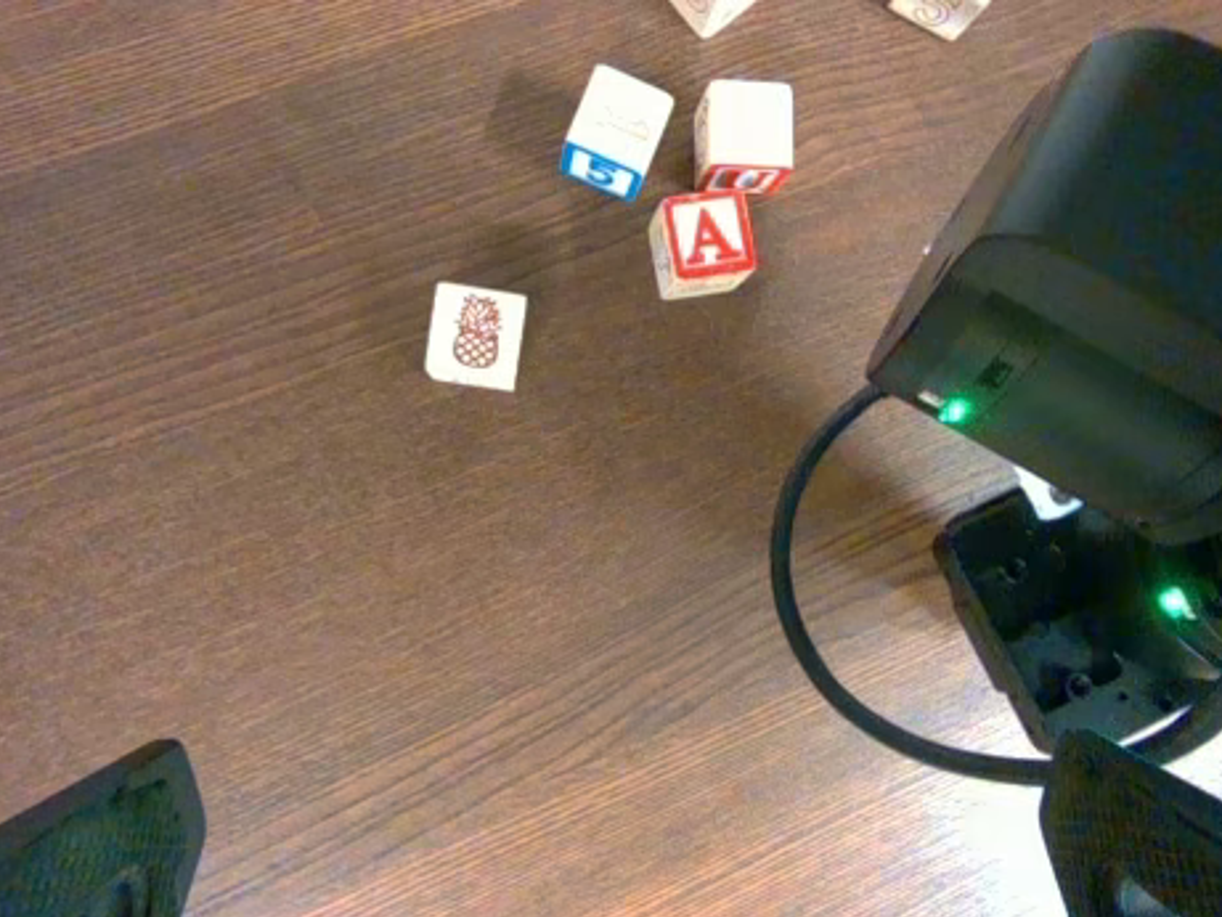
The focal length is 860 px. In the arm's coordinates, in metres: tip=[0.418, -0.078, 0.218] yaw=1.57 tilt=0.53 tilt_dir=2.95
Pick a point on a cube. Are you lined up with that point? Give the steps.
Cube: at (616, 131)
Where the gripper would land: (556, 606)
Error right in the image ~ 0.017 m
Error up in the image ~ 0.167 m
Image right, in the arm's axes = (cos(yaw), sin(yaw)) = (cos(1.57), sin(1.57)) = (0.001, 1.000)
Image up, in the arm's axes = (-sin(yaw), cos(yaw)) = (-1.000, 0.001)
Move = error right * image right + error up * image up = 0.017 * (0.001, 1.000) + 0.167 * (-1.000, 0.001) = (-0.167, 0.017) m
New position = tip + move = (0.418, -0.078) + (-0.167, 0.017) = (0.251, -0.061) m
Length of the move = sqrt((-0.167)**2 + 0.017**2) = 0.168 m
Lined up (within 0.02 m)? 0.168 >= 0.02, so no
